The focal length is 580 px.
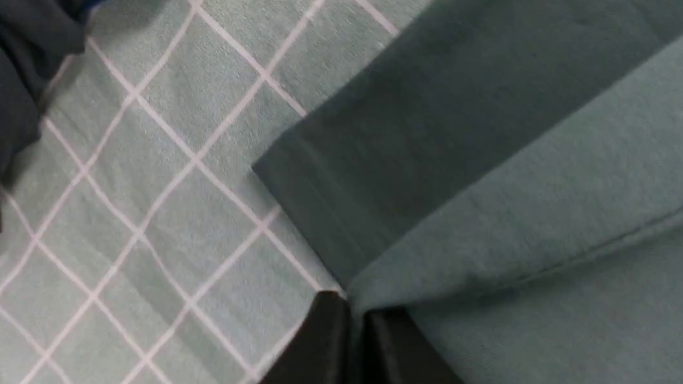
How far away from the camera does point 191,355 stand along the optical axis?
0.260 meters

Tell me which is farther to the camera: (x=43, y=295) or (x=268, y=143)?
(x=43, y=295)

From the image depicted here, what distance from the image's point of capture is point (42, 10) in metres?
0.209

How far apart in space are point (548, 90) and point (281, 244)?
0.381ft

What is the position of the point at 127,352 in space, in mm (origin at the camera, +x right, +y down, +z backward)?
(-100, 75, -274)

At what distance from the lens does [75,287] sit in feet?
0.919

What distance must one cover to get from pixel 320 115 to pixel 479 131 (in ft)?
0.195

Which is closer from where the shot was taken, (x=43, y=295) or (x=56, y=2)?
(x=56, y=2)

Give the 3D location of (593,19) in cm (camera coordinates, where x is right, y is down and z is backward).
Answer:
(7.8, -5.4, -18.2)

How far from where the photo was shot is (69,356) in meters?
0.288

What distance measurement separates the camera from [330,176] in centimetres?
22.1

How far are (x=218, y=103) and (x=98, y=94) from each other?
0.197 ft

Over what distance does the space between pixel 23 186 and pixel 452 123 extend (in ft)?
0.684

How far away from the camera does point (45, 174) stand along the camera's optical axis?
0.276 m

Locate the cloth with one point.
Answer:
(541, 206)

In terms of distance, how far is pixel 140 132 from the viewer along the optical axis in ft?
0.829

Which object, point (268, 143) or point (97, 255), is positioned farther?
point (97, 255)

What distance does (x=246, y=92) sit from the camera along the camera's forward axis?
9.17 inches
